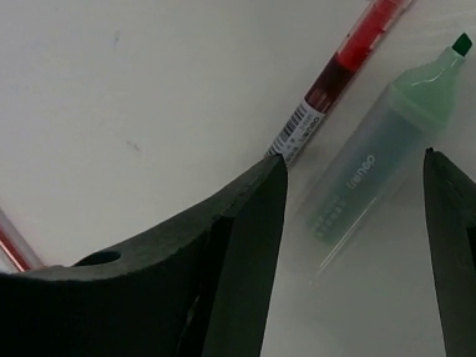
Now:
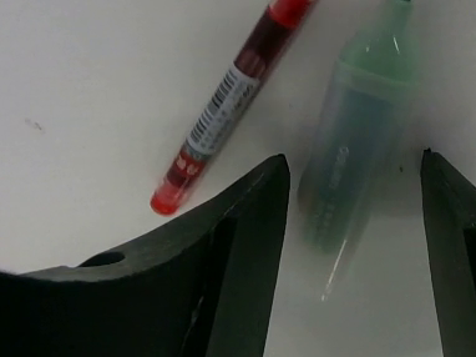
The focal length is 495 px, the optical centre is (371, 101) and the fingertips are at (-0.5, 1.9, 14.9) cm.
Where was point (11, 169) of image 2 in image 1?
[110, 183]
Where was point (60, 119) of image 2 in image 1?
[155, 142]
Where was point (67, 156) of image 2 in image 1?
[157, 174]
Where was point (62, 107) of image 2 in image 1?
[158, 132]
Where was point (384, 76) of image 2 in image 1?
[423, 107]
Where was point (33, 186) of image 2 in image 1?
[124, 199]
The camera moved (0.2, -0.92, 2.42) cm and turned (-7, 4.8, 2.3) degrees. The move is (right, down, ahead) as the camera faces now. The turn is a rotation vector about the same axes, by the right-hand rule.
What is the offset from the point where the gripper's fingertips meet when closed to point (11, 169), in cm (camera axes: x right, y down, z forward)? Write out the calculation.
Same point in image 1: (110, 183)
Lens distortion: small
With the camera's turn undone = (110, 183) rotated by (7, -4.8, -2.3) degrees = (61, 136)
Parallax in x = 61 − 11 = 50 px
Pixels from centre = 61 − 371 = -310 px
Depth = (focal length × move right − pixels from centre × move ahead) ÷ parallax = (495 × 0.2 − (-310) × 2.42) ÷ 50 = (99 − (-750.2)) ÷ 50 = 849.2 ÷ 50 = 17.0 cm
Right of the camera ≈ -12.6 cm
Down from the camera ≈ 2.4 cm
From the fingertips = (right, down, depth) − fingertips = (-12.6, 2.4, 17.0) − (-0.5, 1.9, 14.9) = (-12.1, 0.5, 2.1) cm
Would the fingertips close on that exact spot? no
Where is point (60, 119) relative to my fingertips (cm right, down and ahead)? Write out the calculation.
Same point in image 1: (155, 142)
Lens distortion: small
With the camera's turn undone = (155, 142) rotated by (7, -4.8, -2.3) degrees = (105, 92)
Parallax in x = 105 − 60 = 45 px
Pixels from centre = 105 − 371 = -266 px
Depth = (focal length × move right − pixels from centre × move ahead) ÷ parallax = (495 × 0.2 − (-266) × 2.42) ÷ 45 = (99 − (-643.72)) ÷ 45 = 742.72 ÷ 45 = 16.5 cm
Right of the camera = (x − centre x) × depth ÷ focal length = (60 − 371) × 16.5 ÷ 495 = -10.4 cm
Down from the camera = (y − centre y) × depth ÷ focal length = (119 − 101) × 16.5 ÷ 495 = 0.6 cm
From the fingertips = (right, down, depth) − fingertips = (-10.4, 0.6, 16.5) − (-0.5, 1.9, 14.9) = (-9.9, -1.3, 1.6) cm
Would the fingertips close on that exact spot? no
